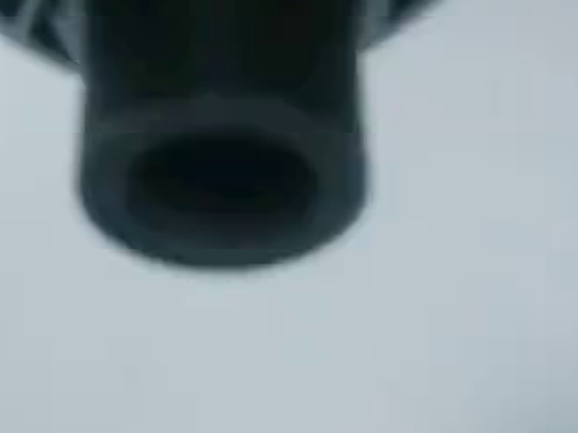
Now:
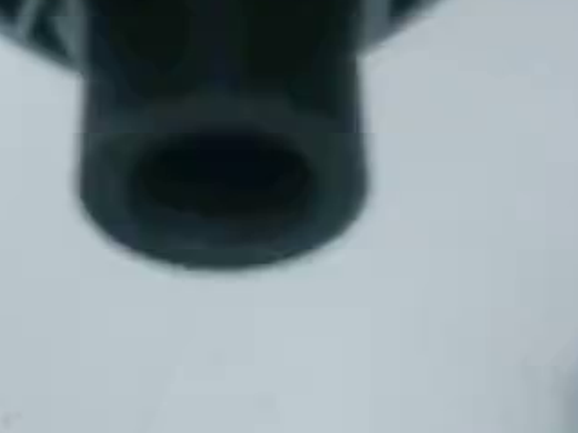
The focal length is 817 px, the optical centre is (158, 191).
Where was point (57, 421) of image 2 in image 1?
[102, 346]
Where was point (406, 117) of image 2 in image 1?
[439, 44]
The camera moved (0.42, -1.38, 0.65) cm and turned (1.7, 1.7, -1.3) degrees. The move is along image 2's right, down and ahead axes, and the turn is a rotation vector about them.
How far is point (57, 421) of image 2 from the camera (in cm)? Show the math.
Same point in image 1: (102, 346)
Lens distortion: small
Corrected for the turn = (102, 346) rotated by (-1.7, -1.7, 1.3) degrees = (73, 370)
Shift in y = 370 - 421 = -51 px
Pixels from centre = 370 - 191 = 179 px
Depth = (focal length × move down - pixels from centre × move ahead) / shift = (817 × (-1.38) - 179 × 0.65) / (-51) = (-1127.46 - 116.35) / (-51) = -1243.81 / (-51) = 24.4 cm
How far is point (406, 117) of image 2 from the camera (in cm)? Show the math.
Same point in image 1: (439, 44)
Lens distortion: small
Corrected for the turn = (439, 44) rotated by (-1.7, -1.7, 1.3) degrees = (414, 76)
Shift in y = 76 - 117 = -41 px
Pixels from centre = 76 - 191 = -115 px
Depth = (focal length × move down - pixels from centre × move ahead) / shift = (817 × (-1.38) - (-115) × 0.65) / (-41) = (-1127.46 - (-74.75)) / (-41) = -1052.71 / (-41) = 25.7 cm
